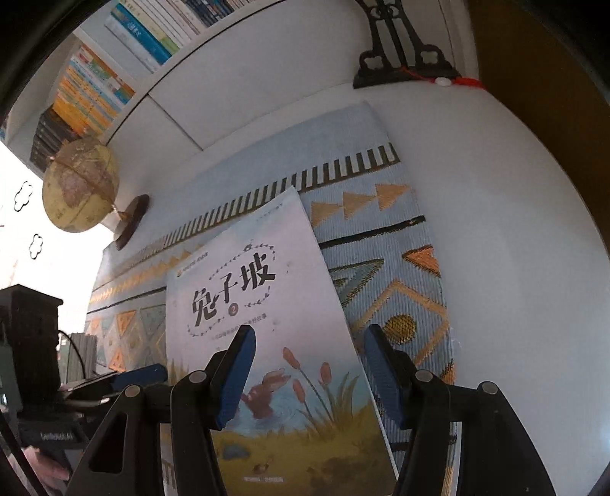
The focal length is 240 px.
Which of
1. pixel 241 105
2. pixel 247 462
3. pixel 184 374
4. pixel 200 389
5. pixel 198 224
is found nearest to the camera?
pixel 200 389

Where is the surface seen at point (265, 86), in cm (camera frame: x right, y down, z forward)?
(-6.7, -28.9, 28.2)

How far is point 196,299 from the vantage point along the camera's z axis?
0.206 m

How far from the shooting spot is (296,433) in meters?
0.121

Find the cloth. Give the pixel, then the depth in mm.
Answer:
(400, 289), 137 mm

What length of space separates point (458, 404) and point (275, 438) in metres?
0.115

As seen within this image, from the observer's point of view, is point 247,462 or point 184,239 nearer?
point 247,462

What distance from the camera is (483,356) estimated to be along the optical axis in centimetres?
10.0

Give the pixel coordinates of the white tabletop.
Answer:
[514, 228]

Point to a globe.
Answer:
(79, 183)

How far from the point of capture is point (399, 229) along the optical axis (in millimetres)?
153

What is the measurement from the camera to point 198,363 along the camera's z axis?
0.174 meters

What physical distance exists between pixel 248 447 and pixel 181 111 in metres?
0.477

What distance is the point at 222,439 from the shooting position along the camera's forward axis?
0.136m

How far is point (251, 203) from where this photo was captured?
0.232 metres

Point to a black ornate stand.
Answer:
(400, 57)

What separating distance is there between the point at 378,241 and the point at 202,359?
16.8 centimetres

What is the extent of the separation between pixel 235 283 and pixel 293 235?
0.063 metres

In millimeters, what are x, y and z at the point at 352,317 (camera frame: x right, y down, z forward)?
(27, 29, 143)

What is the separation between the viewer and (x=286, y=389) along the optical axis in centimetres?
13.9

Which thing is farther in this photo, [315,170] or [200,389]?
[315,170]
